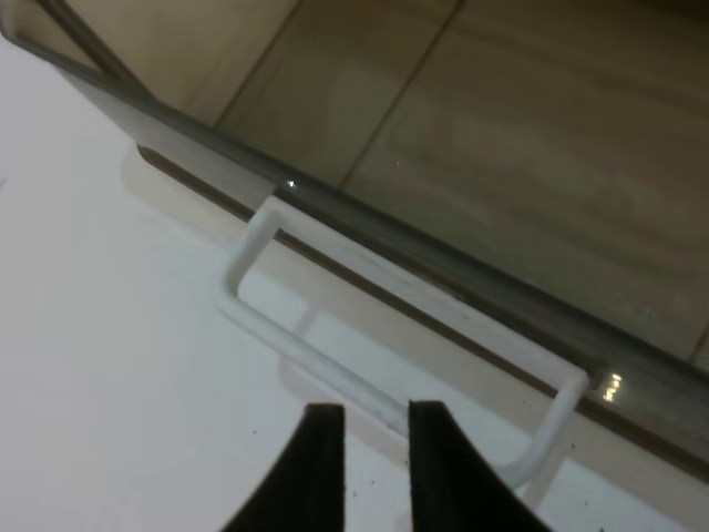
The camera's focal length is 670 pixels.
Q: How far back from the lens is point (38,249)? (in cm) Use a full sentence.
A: From where the picture was taken, point (38,249) is about 29.7 centimeters away.
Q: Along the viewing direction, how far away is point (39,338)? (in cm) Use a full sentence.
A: In this image, the depth of point (39,338) is roughly 28.1 centimeters.
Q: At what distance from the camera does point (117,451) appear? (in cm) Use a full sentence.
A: From where the picture was taken, point (117,451) is about 25.4 centimeters away.
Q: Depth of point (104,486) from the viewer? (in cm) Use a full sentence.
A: In camera coordinates, point (104,486) has a depth of 25.0 centimeters.
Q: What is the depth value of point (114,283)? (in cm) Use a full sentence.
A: The depth of point (114,283) is 28.0 centimeters.
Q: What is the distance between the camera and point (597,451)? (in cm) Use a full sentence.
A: The range from the camera to point (597,451) is 21.4 centimeters.
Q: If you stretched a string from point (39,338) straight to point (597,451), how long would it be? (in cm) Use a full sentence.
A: distance from point (39,338) to point (597,451) is roughly 22.1 centimeters
